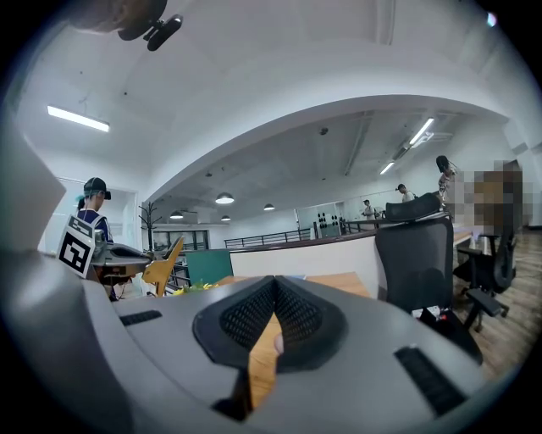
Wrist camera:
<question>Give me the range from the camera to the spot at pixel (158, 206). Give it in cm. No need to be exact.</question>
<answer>402</answer>
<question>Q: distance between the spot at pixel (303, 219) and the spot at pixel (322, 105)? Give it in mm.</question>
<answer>4285</answer>
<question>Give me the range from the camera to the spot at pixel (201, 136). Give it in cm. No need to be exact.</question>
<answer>145</answer>
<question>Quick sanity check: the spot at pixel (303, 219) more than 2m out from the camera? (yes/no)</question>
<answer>yes</answer>
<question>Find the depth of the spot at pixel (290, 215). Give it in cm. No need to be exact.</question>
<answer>486</answer>
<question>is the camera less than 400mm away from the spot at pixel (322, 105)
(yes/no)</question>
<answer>no</answer>
